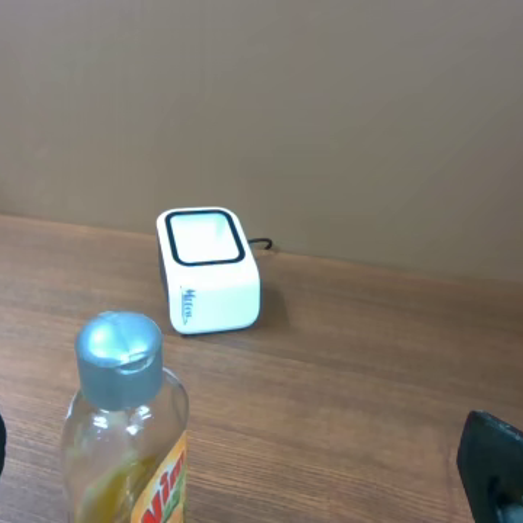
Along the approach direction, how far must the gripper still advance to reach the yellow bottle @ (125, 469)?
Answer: 5.6 cm.
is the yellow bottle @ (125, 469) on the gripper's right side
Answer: No.
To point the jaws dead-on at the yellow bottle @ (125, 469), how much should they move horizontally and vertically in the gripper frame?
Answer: Left 4.0 cm; down 7.4 cm.
